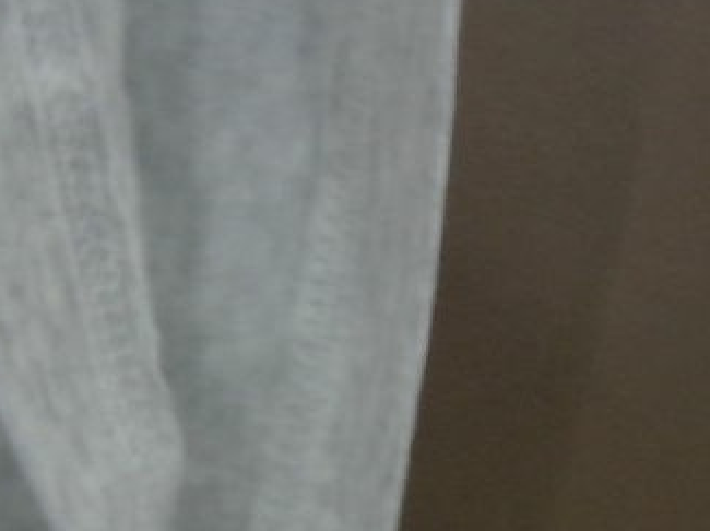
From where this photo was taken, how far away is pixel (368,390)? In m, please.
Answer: 0.149 m
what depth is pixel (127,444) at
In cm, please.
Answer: 14.1 cm
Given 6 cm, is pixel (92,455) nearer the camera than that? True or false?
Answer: False
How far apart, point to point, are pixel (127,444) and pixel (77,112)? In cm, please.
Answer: 4.5 cm
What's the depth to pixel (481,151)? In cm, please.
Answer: 15.4 cm
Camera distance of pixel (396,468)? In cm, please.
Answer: 15.3 cm
